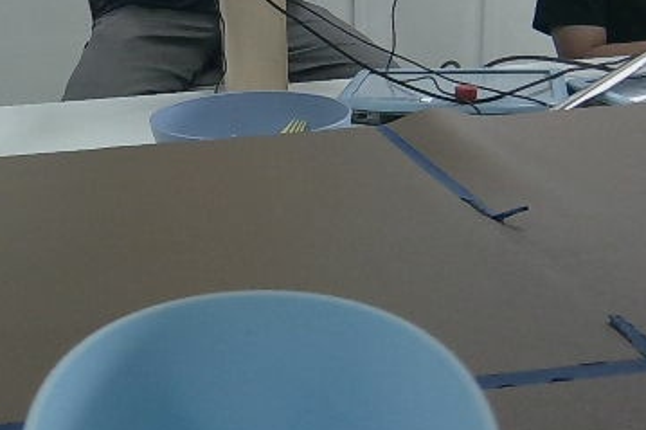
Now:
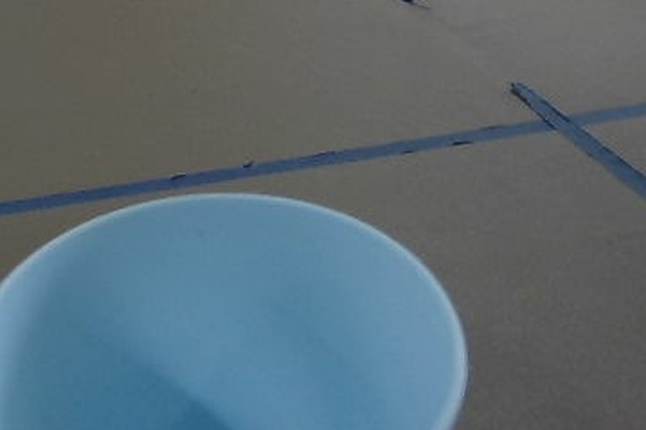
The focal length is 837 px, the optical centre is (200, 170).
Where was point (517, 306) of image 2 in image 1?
out of view
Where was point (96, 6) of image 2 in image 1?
[191, 211]
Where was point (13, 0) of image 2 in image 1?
[113, 202]
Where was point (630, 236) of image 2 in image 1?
out of view
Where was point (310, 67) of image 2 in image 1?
[401, 286]
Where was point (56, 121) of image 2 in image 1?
hidden
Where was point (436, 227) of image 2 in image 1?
out of view
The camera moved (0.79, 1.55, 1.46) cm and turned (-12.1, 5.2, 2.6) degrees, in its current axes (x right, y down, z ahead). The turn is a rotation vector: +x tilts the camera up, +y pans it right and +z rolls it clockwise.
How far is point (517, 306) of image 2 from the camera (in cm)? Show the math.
Same point in image 1: out of view, so can't triangulate
Depth ~ 25.5 cm
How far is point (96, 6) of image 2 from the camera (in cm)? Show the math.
Same point in image 1: (191, 211)
Lens distortion: small
Without the rotation = (191, 211) rotated by (12.1, -5.2, -2.6) degrees = (112, 35)
Parallax in y = 35 - 6 = 29 px
Pixels from centre = 35 - 170 = -135 px
Depth = (focal length * move down - pixels from centre * move ahead) / parallax = (837 * 1.55 - (-135) * 1.46) / 29 = (1297.35 - (-197.1)) / 29 = 1494.45 / 29 = 51.5 cm
